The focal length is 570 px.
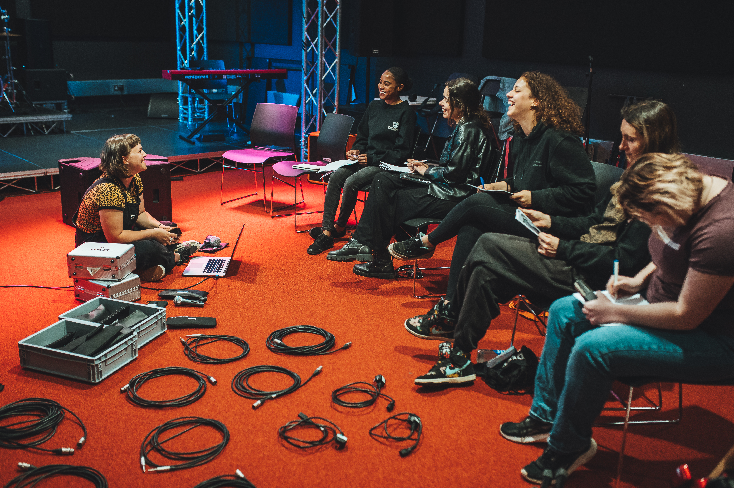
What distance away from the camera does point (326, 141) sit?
17.1 ft

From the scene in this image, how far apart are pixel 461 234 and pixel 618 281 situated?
1083 mm

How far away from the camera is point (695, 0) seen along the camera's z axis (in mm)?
5090

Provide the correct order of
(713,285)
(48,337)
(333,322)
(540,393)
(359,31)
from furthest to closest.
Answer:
1. (359,31)
2. (333,322)
3. (48,337)
4. (540,393)
5. (713,285)

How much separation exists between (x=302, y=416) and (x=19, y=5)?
9.82m

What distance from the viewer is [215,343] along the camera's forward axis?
2.94 m

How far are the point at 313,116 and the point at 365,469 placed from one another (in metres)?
5.75

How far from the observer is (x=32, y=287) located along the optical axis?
11.5 feet

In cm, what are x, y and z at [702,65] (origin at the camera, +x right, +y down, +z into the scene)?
(303, -162, 512)

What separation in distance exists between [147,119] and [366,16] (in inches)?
169

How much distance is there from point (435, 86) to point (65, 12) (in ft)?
23.2

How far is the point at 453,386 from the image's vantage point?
2.63 meters

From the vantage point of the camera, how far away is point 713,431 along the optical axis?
2.36 meters

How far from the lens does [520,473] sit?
6.80 ft

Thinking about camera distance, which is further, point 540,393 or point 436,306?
point 436,306

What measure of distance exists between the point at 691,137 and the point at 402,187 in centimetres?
328

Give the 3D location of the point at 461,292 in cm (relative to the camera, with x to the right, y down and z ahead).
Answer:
(44, 23, 265)

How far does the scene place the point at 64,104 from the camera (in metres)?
8.82

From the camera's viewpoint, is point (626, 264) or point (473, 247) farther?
point (473, 247)

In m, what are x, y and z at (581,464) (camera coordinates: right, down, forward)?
(0.79, 0.81, 2.08)

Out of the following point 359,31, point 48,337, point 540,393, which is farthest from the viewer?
point 359,31

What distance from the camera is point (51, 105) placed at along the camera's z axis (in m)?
8.74

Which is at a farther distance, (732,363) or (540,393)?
(540,393)
